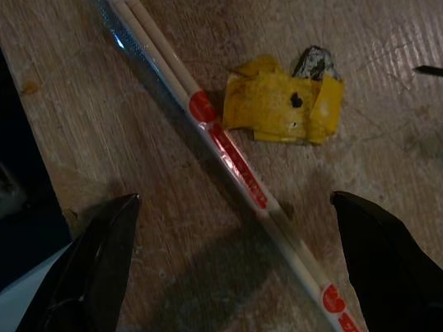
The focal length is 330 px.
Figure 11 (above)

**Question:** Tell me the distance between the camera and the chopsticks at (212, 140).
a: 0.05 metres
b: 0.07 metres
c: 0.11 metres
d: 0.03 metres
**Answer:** c

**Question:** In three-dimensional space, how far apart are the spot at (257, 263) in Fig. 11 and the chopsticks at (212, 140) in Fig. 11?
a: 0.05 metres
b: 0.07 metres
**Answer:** a

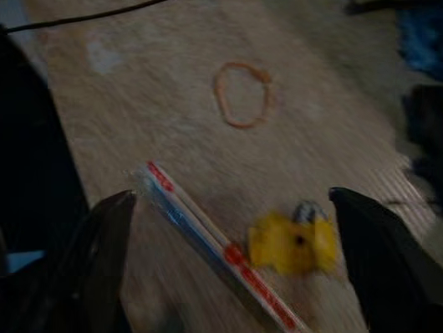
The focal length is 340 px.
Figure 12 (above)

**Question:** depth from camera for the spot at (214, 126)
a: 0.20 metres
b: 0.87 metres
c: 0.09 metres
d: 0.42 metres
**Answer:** a

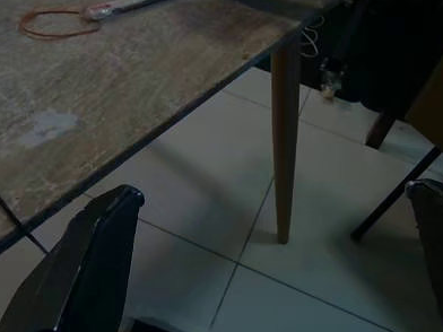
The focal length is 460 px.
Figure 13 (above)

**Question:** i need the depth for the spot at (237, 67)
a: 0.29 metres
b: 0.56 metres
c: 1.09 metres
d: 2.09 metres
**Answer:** a

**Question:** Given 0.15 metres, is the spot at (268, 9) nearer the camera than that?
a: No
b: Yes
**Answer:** a

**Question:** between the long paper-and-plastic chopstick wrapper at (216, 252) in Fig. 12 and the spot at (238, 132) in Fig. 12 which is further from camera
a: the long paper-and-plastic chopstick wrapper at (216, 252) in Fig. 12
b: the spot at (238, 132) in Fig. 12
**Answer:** b

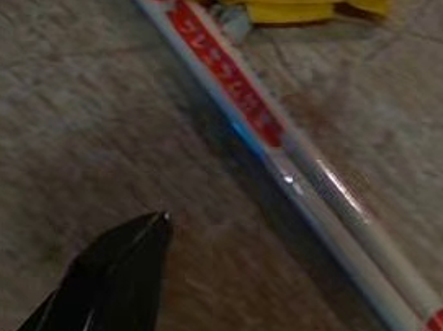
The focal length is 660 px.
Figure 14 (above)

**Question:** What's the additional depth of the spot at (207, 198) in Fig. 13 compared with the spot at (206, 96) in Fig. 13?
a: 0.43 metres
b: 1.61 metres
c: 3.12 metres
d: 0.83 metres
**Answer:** d

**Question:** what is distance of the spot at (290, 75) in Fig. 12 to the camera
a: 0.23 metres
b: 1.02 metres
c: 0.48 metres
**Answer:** a

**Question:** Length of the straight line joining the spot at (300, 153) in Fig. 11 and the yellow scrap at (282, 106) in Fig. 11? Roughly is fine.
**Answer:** 0.02 metres

